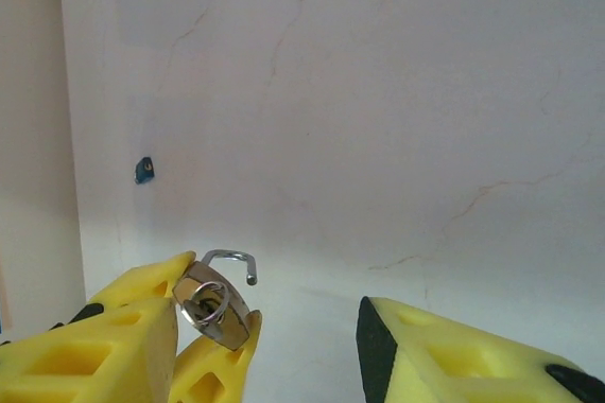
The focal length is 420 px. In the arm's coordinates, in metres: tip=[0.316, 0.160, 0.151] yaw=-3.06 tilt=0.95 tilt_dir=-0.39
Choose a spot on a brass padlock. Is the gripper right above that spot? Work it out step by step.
Brass padlock: at (212, 304)
Going straight down, the gripper lands at: (515, 231)
Offset right in the image ≈ -0.044 m
Offset up in the image ≈ -0.014 m
Image right, in the arm's axes = (cos(yaw), sin(yaw)) = (cos(-3.06), sin(-3.06)) = (-0.997, -0.082)
Image up, in the arm's axes = (-sin(yaw), cos(yaw)) = (0.082, -0.997)
Move = offset right × image right + offset up × image up = -0.044 × (-0.997, -0.082) + (-0.014) × (0.082, -0.997) = (0.043, 0.018) m
Goal = tip + move = (0.316, 0.160) + (0.043, 0.018) = (0.359, 0.178) m
Length of the move = √(0.043² + 0.018²) = 0.047 m
Lined up (within 0.02 m)? 0.047 ≥ 0.02, so no
